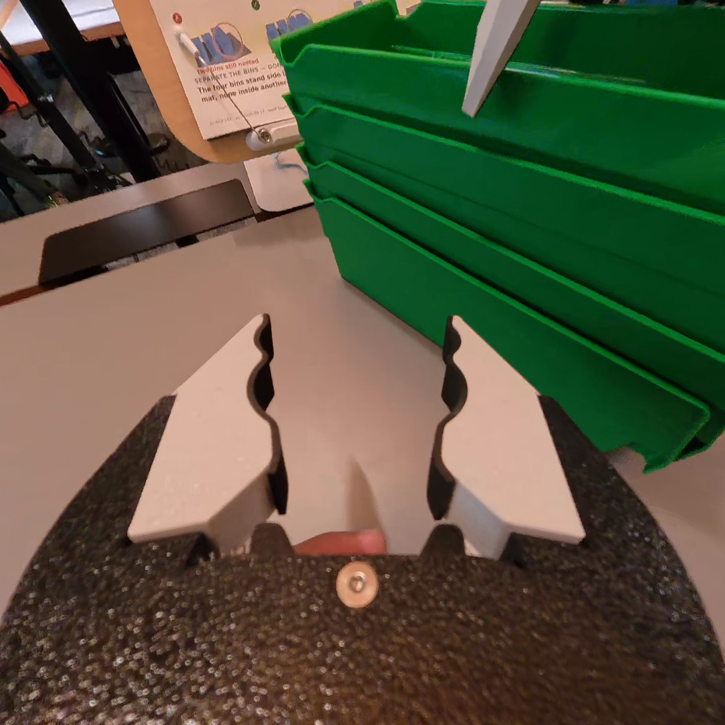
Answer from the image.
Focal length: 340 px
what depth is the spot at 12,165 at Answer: 150.5 centimeters.
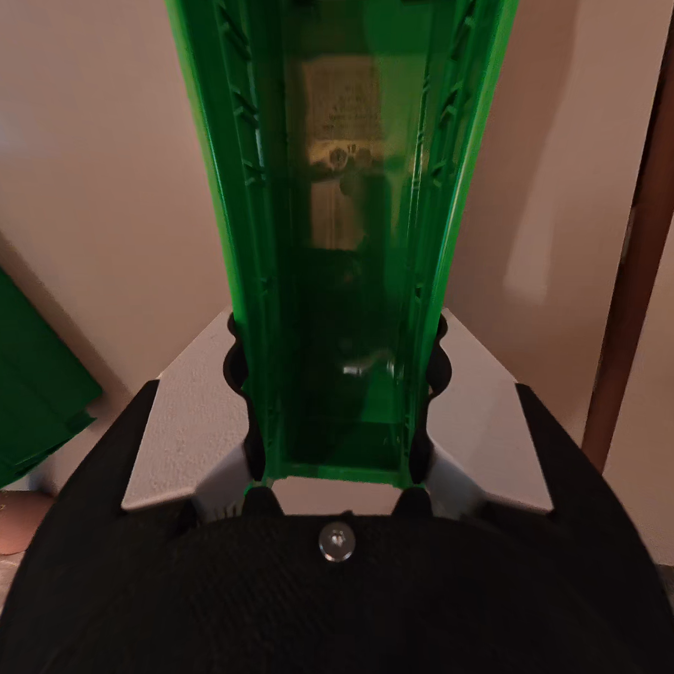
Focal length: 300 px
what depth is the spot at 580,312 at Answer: 20.2 centimeters.
